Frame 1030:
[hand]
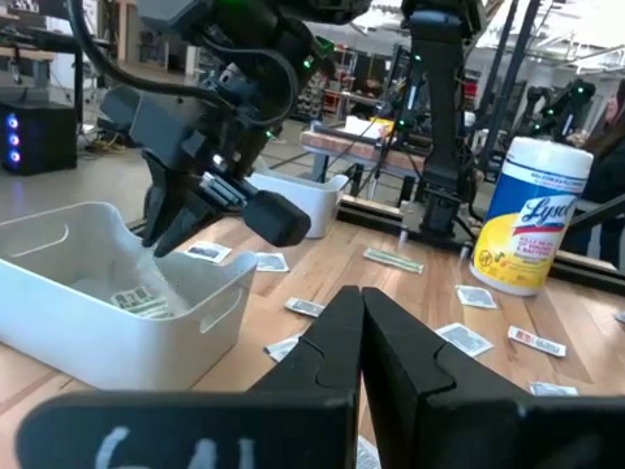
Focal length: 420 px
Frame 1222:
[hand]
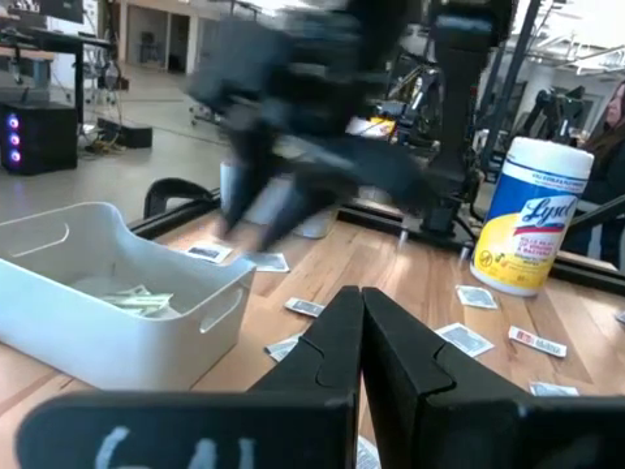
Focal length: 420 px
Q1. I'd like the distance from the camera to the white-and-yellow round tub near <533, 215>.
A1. The depth is 57.8 centimeters.

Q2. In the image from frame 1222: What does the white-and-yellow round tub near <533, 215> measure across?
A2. Around 10.8 centimeters across.

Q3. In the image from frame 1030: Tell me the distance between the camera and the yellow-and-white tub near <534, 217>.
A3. 57.7 centimeters from the camera.

